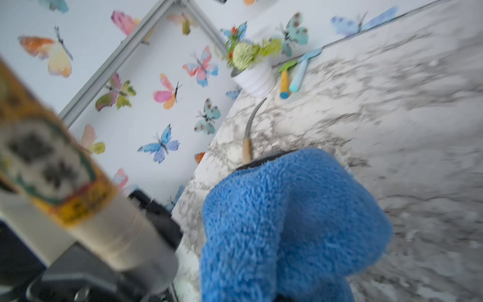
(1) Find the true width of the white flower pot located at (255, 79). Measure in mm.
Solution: 117 mm
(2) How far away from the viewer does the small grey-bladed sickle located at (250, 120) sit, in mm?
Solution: 557 mm
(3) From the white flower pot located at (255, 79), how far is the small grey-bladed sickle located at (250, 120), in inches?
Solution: 4.7 in
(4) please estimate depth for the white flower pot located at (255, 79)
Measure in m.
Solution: 0.521 m
